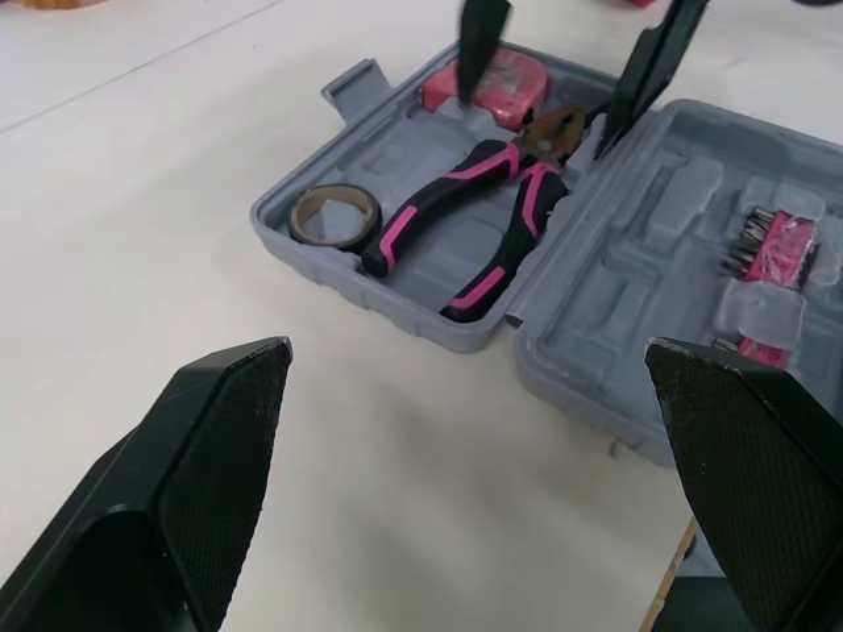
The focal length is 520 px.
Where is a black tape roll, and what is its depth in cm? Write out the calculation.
Position in the image: (308, 204)
Edges: (293, 208), (380, 224)
Apparent span = sqrt((380 - 293)^2 + (224 - 208)^2) = 88 px
Physical span: about 4.1 cm
Distance = focal length * physical span / apparent span = 520 * 4.1 / 88 = 24.2 cm
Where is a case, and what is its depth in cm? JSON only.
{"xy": [625, 270], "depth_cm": 21.7}
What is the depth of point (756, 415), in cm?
7.0
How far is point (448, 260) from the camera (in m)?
0.22
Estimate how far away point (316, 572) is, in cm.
15.5
